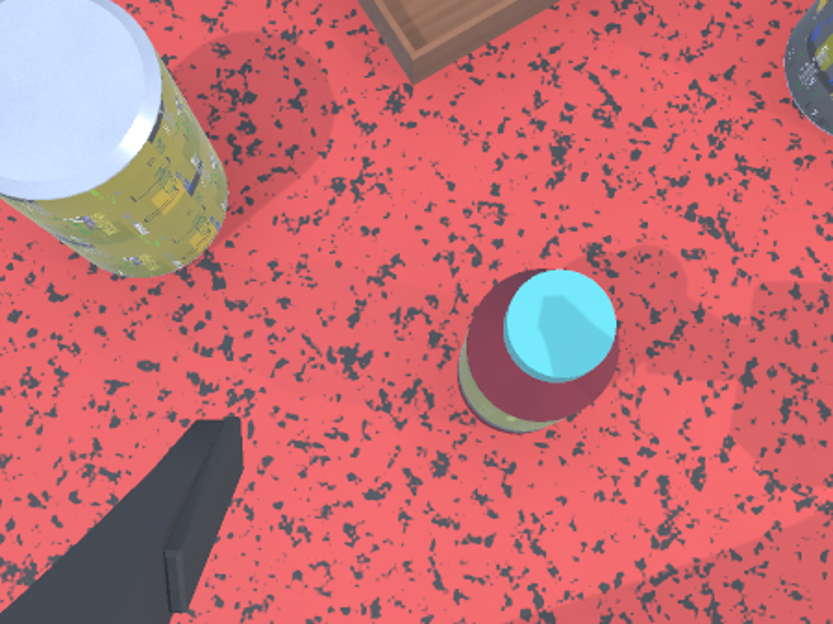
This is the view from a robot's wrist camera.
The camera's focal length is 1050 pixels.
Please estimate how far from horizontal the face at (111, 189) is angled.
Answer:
89°.
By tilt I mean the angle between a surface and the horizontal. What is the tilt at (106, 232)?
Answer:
90°.
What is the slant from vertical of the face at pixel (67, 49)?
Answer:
90°.
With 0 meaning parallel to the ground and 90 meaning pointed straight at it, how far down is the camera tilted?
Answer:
80°.
